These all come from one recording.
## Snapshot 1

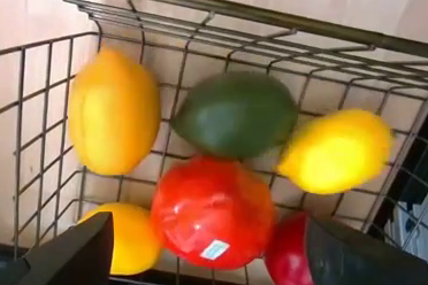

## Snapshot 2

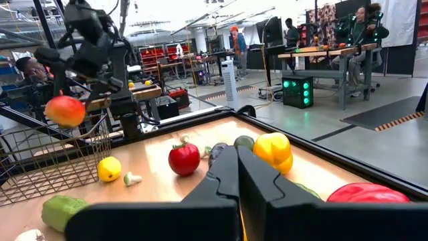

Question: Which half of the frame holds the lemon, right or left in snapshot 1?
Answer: Right.

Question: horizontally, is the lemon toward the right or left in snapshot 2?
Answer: Left.

